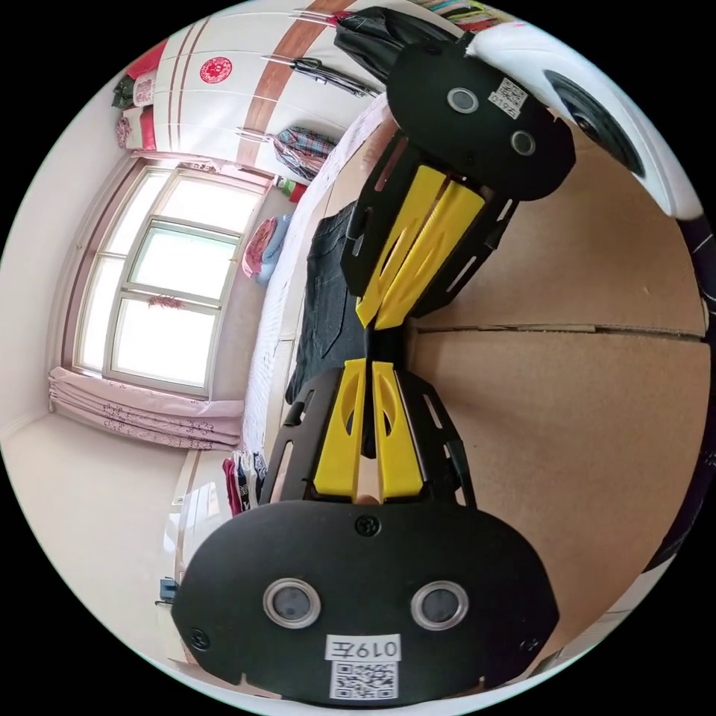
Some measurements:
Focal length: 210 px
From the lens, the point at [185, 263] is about 7 feet away.
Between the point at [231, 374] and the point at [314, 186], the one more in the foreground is the point at [314, 186].
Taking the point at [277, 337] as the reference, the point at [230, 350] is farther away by 4 feet.
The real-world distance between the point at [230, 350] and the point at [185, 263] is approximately 5 feet.
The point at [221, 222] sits 7 feet from the camera.
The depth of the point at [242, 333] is 8 feet.
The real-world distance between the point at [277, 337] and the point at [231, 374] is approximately 5 feet.
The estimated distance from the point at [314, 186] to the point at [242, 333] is 6 feet.
